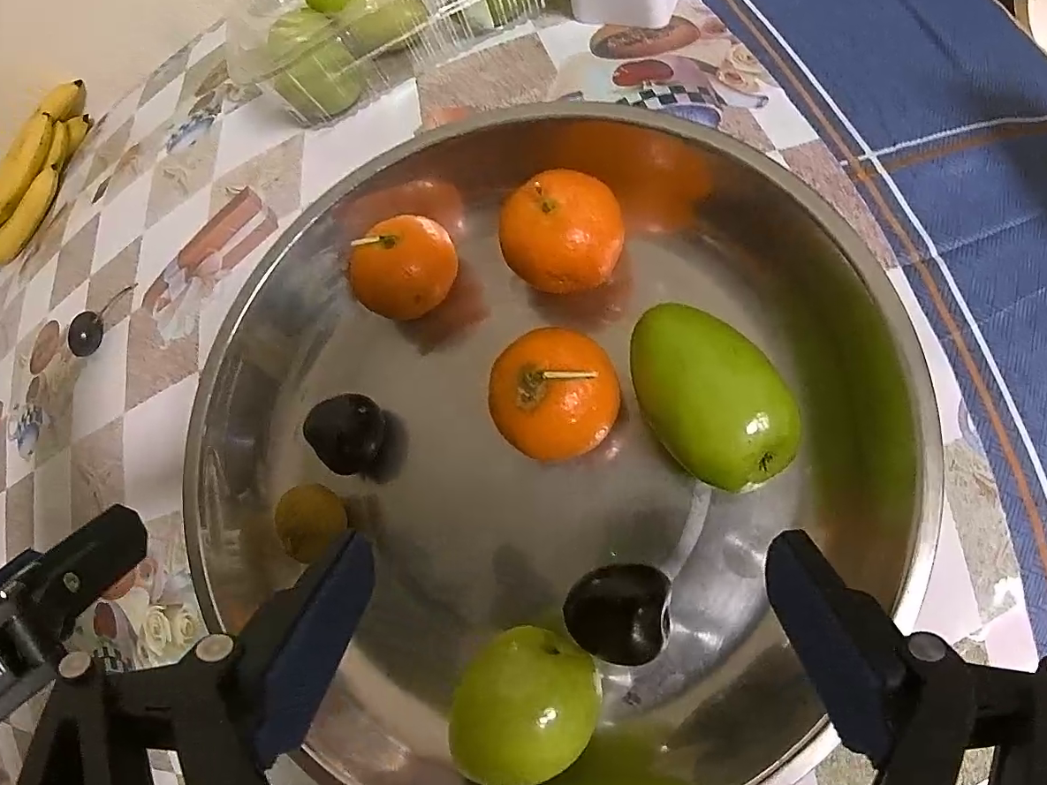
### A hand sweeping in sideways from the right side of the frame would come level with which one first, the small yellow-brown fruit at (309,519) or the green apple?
the green apple

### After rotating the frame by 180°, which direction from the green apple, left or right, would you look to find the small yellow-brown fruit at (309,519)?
right

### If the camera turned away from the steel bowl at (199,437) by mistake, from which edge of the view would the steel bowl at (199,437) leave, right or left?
left

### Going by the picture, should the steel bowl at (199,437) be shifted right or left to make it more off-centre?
left

